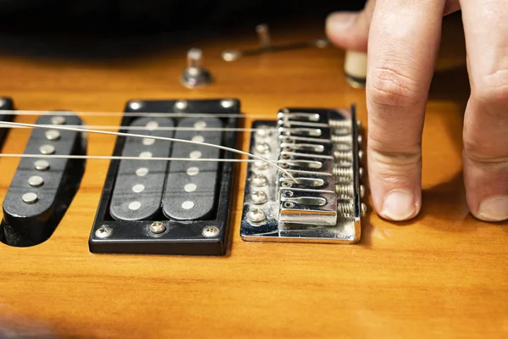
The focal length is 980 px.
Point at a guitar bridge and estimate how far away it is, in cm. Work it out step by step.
Location: (310, 182)
Opposite edges: (288, 240), (325, 109)
Apparent size = √((325 - 288)² + (240 - 109)²) = 136 px
Actual size ≈ 4.8 cm
Distance = focal length × actual size / apparent size = 980 × 4.8 / 136 = 34.6 cm
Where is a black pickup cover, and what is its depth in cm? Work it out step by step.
Location: (180, 187)
Opposite edges: (135, 252), (212, 99)
Apparent size = √((212 - 135)² + (252 - 99)²) = 171 px
Actual size ≈ 6.1 cm
Distance = focal length × actual size / apparent size = 980 × 6.1 / 171 = 35.0 cm
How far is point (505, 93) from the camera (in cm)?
31.1
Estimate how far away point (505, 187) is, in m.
0.339
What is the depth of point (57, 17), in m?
0.456
